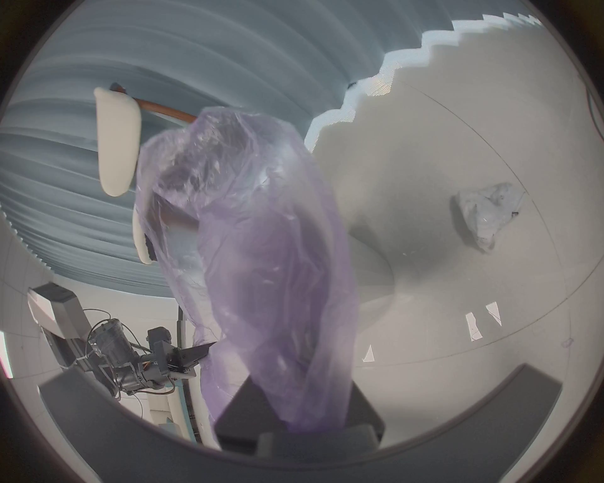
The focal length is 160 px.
Work out how far the spot at pixel (297, 120) is from the camera's viewpoint. I need it in cm. Format: JSON
=> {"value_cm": 53.5}
From where this photo was taken, how far away is the spot at pixel (390, 234)? I need it in cm. Format: JSON
=> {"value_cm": 31.5}
Which is the more faraway one, the spot at pixel (425, 119) or the spot at pixel (310, 136)? Format: JSON
=> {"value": "spot at pixel (310, 136)"}
